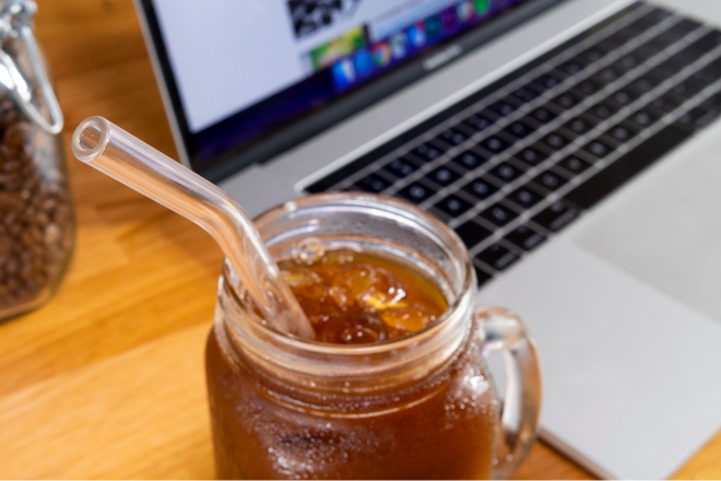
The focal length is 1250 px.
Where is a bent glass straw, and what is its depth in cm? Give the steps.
Location: (196, 209)
Edges: (86, 119), (314, 336)
Span in pixels = √((314 - 86)² + (336 - 119)²) = 315 px
Actual span ≈ 8.7 cm
Distance = focal length · actual span / span in pixels = 1250 · 8.7 / 315 = 34.5 cm
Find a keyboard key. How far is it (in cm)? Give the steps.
Location: (626, 166)
Edges: (572, 202), (682, 129)
Span in pixels = √((682 - 572)² + (202 - 129)²) = 132 px
Actual span ≈ 6.2 cm
Distance = focal length · actual span / span in pixels = 1250 · 6.2 / 132 = 58.7 cm
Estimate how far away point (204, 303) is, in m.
0.519
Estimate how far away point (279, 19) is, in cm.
56.9
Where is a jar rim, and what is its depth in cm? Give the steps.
Location: (351, 356)
Edges: (215, 321), (475, 284)
Span in pixels = √((475 - 215)² + (321 - 284)²) = 263 px
Actual span ≈ 7.7 cm
Distance = focal length · actual span / span in pixels = 1250 · 7.7 / 263 = 36.6 cm
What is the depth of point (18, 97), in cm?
47.9
